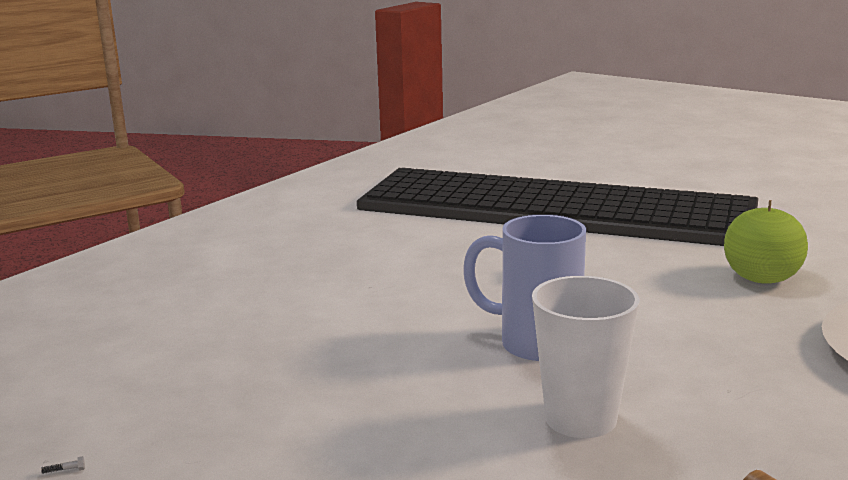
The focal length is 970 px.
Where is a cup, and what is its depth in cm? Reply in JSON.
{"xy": [583, 351], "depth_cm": 63.5}
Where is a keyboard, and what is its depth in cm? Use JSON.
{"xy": [560, 199], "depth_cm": 108.6}
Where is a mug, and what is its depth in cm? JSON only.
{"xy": [527, 272], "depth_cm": 74.9}
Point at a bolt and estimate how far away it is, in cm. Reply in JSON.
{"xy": [65, 466], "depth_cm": 64.5}
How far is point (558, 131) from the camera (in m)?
1.421
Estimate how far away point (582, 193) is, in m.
1.103
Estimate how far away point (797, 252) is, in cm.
86.6
